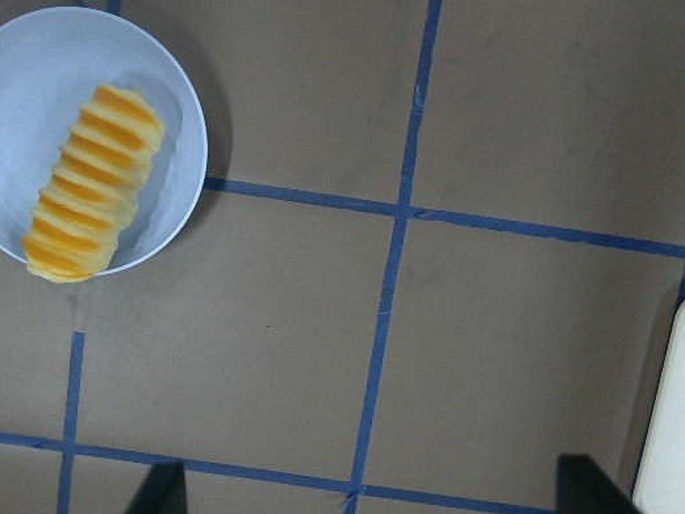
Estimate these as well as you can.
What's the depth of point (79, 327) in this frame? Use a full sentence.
The camera depth at point (79, 327) is 499 mm.
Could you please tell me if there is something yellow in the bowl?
Yes, there is a yellow item with orange stripes in the bowl.
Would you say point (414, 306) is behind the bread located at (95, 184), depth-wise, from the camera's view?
yes
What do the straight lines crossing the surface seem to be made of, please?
They seem to be made of adhesive tape.
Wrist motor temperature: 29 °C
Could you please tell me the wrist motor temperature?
29 °C
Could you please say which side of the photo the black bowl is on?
The bowl is white, on the left.
